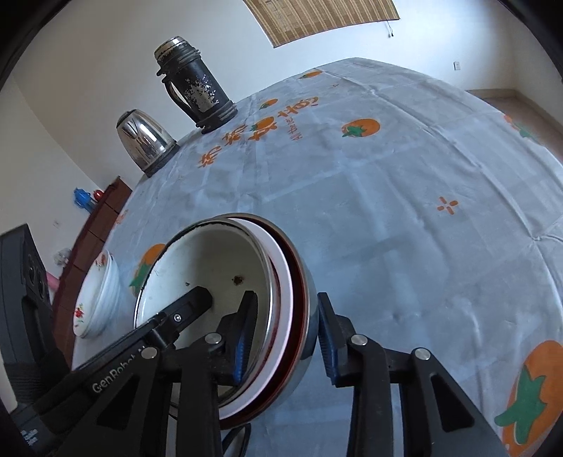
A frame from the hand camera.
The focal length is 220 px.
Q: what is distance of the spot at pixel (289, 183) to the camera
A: Maybe 9.2 inches.
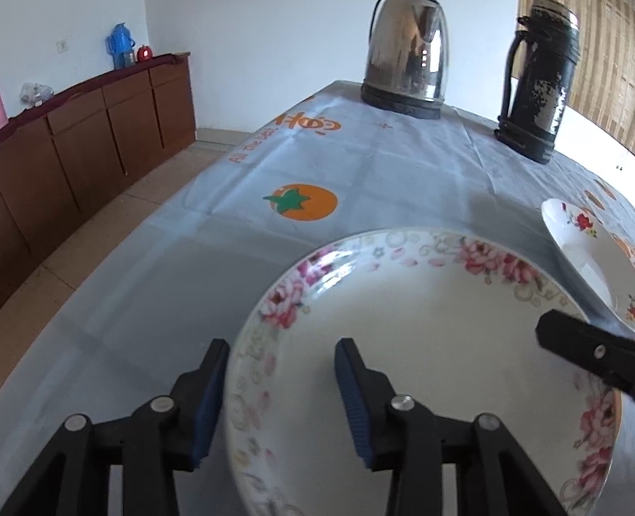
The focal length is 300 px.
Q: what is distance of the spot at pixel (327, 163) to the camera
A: Maybe 11.4 inches.
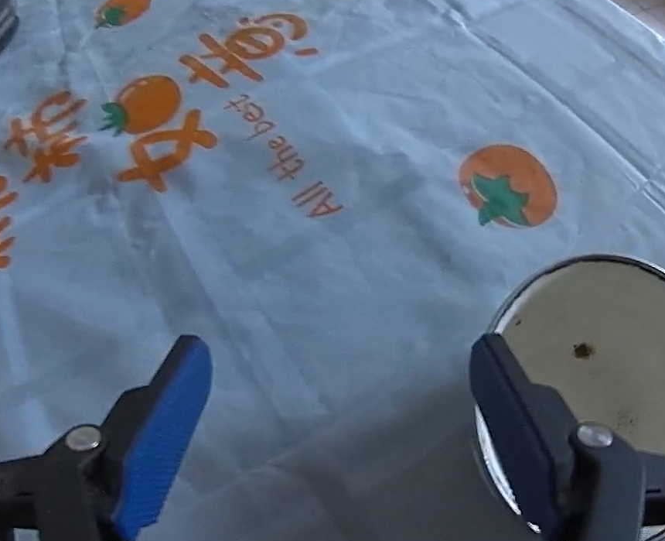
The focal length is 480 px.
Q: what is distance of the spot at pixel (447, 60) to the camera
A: Maybe 10.9 inches.
